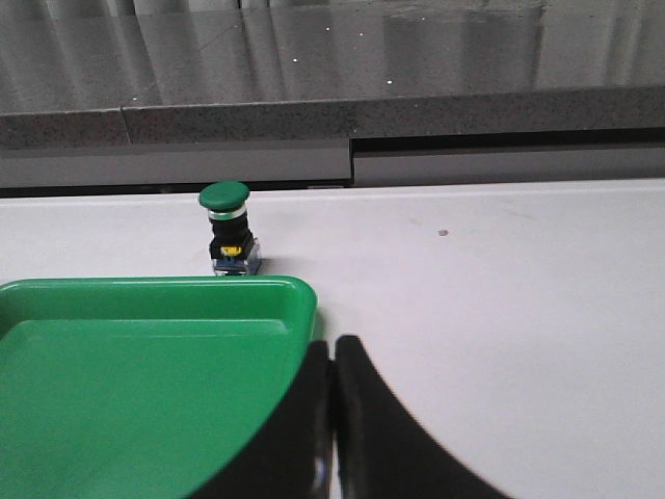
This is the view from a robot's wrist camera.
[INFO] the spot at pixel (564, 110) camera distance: 18.6 in
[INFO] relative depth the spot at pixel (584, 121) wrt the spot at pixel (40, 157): -3.3 in
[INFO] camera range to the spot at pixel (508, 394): 12.0 in
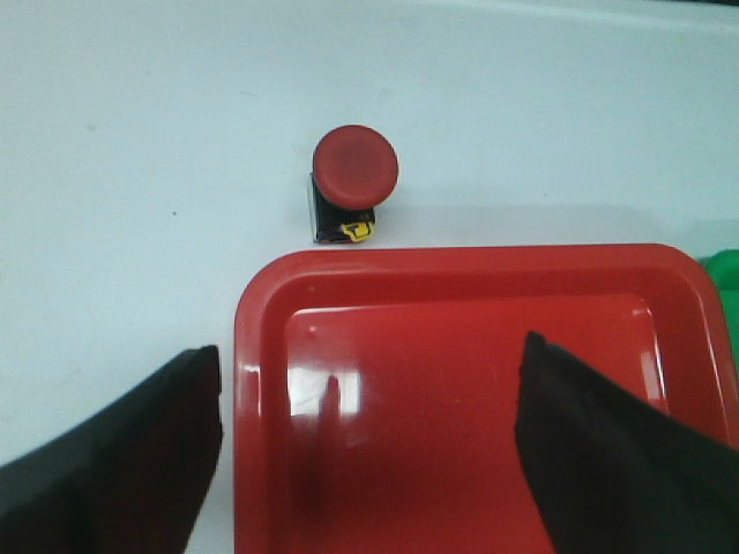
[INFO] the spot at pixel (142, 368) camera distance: 11.2 in
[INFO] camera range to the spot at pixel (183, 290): 11.7 in
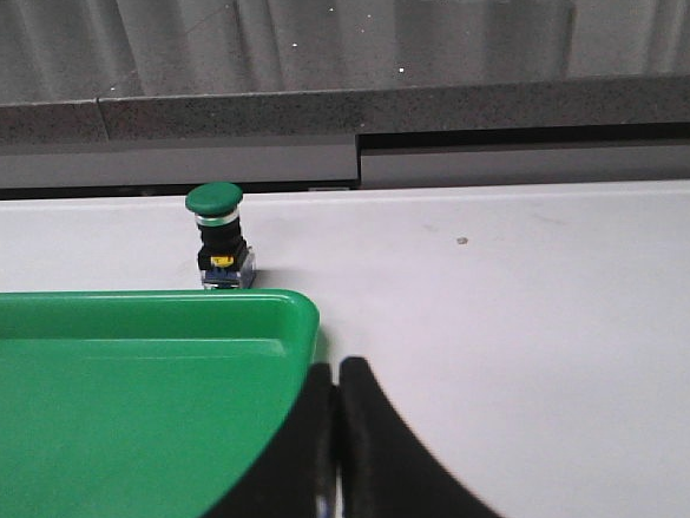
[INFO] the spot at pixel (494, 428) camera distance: 12.2 in
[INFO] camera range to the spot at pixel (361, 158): 21.1 in
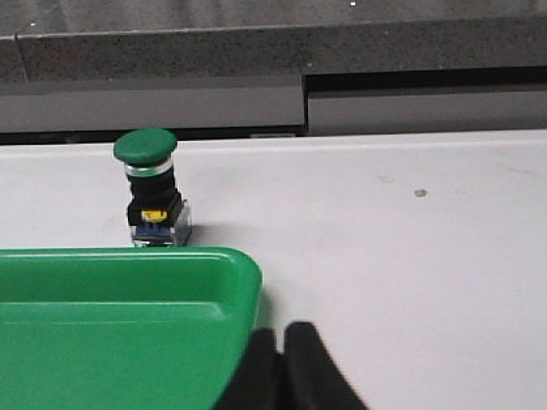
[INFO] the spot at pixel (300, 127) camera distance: 21.7 in
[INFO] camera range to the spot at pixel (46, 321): 14.7 in
